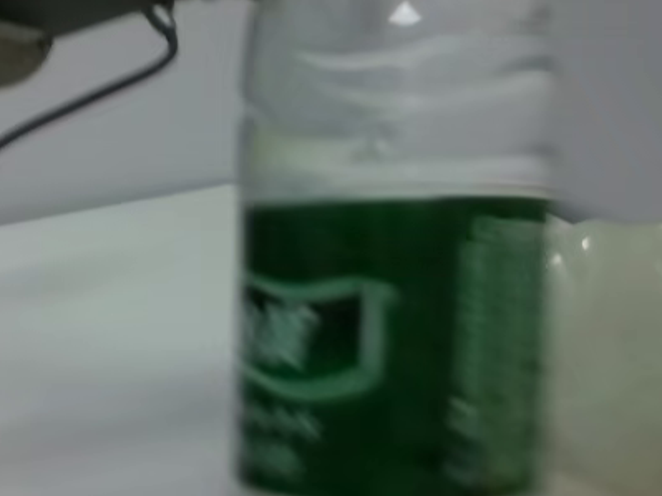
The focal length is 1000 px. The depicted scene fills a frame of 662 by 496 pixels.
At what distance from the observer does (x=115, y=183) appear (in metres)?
0.79

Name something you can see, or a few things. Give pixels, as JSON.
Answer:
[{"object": "bottle", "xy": [394, 276]}]

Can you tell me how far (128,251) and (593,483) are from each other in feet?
1.24

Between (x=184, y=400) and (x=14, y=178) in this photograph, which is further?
(x=14, y=178)

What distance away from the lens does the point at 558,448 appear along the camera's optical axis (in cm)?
42.5

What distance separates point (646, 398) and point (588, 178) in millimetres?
245

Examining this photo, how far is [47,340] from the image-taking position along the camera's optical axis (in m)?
0.55

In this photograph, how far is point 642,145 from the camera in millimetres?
614

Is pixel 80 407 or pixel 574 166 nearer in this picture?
pixel 80 407

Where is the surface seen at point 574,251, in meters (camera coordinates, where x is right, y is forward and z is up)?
(0.116, 0.492, -0.002)

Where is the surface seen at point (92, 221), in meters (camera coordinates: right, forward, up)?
(-0.179, 0.742, 0.020)

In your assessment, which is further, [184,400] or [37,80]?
[37,80]

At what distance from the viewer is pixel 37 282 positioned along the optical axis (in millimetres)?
631

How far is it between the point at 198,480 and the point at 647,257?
0.788 feet

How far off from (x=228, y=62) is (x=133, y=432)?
40.6 cm

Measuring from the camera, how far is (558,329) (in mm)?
473

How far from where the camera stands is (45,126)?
75.0 centimetres

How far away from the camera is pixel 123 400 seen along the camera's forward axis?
0.48 m
